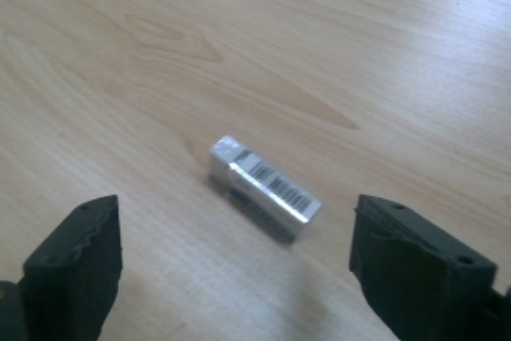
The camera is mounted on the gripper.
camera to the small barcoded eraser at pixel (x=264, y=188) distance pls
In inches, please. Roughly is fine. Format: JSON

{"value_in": 5}

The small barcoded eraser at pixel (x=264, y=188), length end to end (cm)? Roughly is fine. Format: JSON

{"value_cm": 4}

